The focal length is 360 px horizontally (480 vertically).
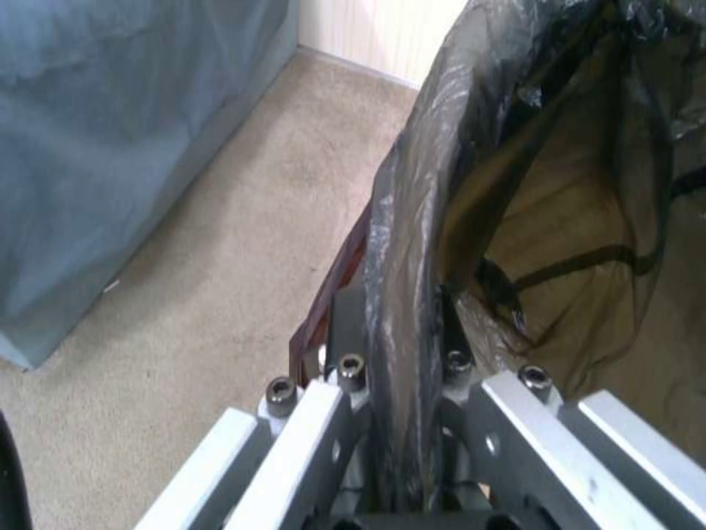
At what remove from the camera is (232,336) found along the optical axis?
18.63 inches

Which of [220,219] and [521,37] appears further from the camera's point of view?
[220,219]

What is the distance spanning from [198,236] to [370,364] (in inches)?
20.36

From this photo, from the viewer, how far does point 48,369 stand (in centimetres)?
42.0

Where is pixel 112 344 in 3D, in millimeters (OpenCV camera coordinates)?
(-308, 72, 447)

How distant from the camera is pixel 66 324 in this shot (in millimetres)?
437

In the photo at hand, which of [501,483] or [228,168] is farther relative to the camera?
[228,168]

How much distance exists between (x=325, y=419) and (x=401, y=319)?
3.0 cm

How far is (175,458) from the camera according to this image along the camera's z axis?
38.8 cm

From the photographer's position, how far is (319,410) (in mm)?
86

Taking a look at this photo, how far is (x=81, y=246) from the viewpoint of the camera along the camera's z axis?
1.084 ft

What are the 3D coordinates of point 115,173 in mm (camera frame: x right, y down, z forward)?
(-242, -71, 355)

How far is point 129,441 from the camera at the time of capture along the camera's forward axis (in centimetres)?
39.0

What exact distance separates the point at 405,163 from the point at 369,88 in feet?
2.593

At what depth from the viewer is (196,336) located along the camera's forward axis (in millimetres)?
467

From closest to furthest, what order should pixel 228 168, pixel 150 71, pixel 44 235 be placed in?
1. pixel 44 235
2. pixel 150 71
3. pixel 228 168

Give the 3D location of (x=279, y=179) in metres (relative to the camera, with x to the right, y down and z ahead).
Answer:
(-0.138, -0.120, 0.646)

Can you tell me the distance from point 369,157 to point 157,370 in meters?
0.468

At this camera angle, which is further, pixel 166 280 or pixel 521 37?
pixel 166 280

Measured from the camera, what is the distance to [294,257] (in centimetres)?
55.6

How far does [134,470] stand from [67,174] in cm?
23.4

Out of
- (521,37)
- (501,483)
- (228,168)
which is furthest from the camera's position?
(228,168)

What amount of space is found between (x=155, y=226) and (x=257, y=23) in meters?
0.299
